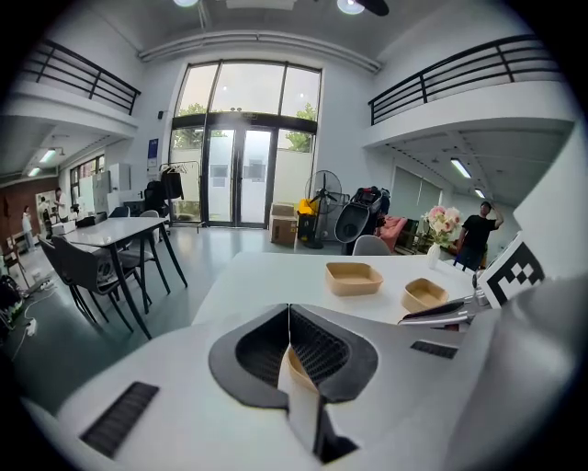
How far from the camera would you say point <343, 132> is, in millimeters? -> It's 2752 mm away.
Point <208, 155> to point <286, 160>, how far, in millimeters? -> approx 1871 mm
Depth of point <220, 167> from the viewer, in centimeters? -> Close to 285.9 cm.
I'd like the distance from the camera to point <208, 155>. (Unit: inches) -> I'd estimate 106.4 in.
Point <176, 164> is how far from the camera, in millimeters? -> Estimated at 2383 mm.
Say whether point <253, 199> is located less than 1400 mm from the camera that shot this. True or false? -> False
